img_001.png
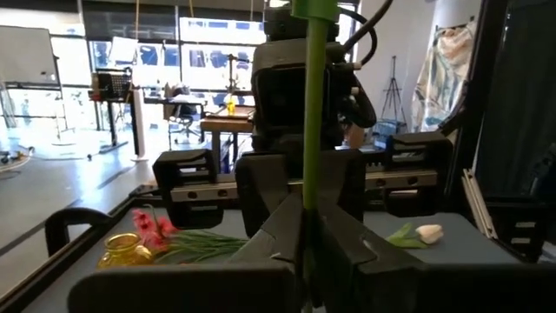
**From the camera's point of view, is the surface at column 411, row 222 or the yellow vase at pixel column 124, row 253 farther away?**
surface at column 411, row 222

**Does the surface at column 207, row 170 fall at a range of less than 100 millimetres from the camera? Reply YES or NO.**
NO.

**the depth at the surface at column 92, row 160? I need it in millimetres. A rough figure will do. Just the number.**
3669

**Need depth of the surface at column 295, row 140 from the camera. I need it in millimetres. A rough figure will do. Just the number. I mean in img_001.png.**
179

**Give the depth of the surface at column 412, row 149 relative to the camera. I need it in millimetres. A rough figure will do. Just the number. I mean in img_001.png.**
171

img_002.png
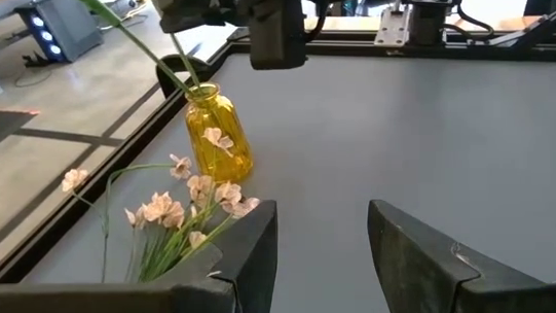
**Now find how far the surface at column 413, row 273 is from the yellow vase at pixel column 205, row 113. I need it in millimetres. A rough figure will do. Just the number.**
306

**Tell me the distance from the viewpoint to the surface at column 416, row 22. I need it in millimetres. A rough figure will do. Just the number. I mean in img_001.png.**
4080

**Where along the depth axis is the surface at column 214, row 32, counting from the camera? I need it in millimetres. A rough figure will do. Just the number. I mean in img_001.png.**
4165

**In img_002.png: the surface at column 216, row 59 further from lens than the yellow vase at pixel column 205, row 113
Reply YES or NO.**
YES.

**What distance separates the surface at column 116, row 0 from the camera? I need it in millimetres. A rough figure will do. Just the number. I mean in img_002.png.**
3790

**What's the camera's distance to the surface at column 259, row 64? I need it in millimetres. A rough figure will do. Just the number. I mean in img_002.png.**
282

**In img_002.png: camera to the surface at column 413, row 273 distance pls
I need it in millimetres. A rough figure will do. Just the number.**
72

